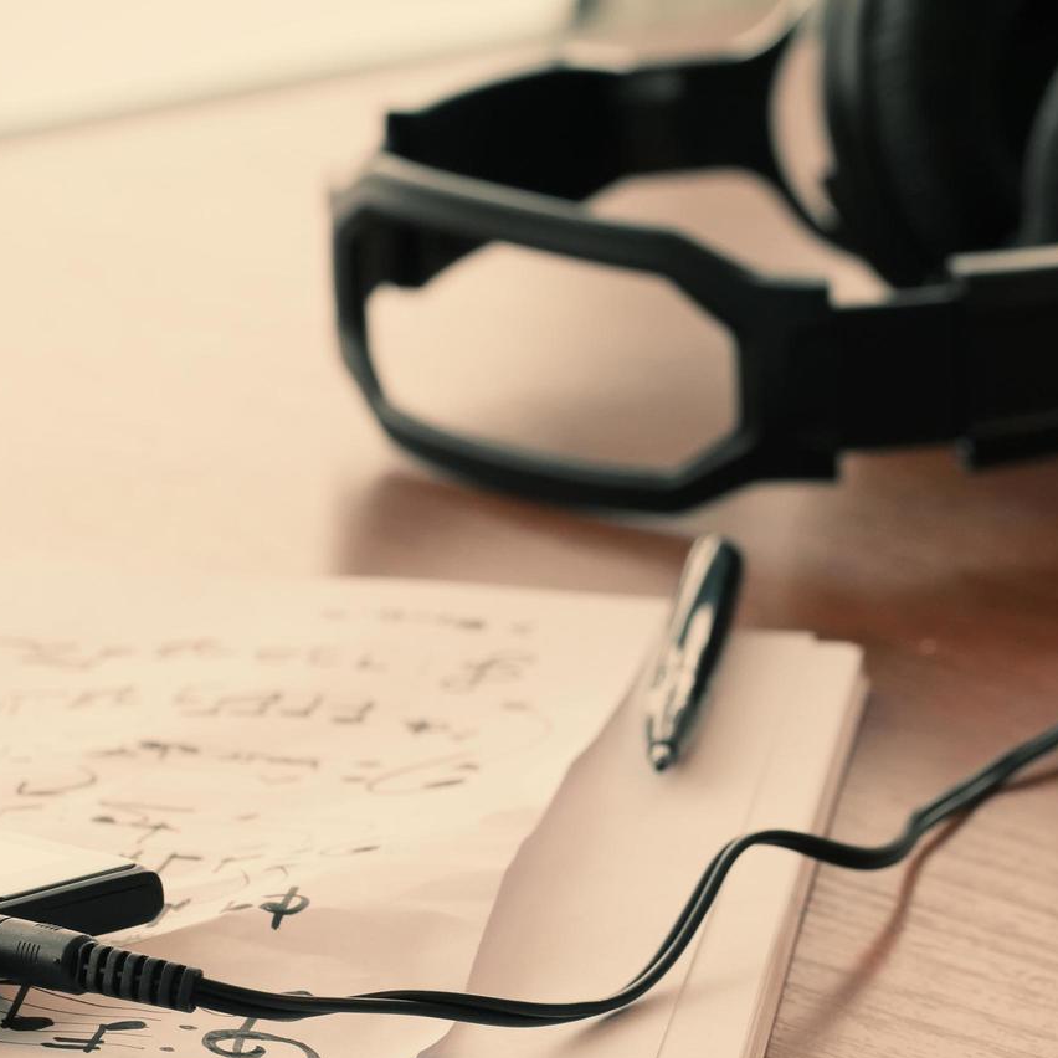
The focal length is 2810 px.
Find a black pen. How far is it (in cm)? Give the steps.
Location: (693, 645)
Endpoints: (656, 769), (722, 537)
Apparent span = sqrt((722 - 656)^2 + (769 - 537)^2) = 241 px
Actual span: about 5.2 cm
Depth = focal length * actual span / apparent span = 2810 * 5.2 / 241 = 60.6 cm
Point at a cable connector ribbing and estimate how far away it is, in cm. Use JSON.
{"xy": [77, 963], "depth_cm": 45.5}
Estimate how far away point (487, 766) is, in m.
0.56
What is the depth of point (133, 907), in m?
0.48
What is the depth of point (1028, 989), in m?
0.50
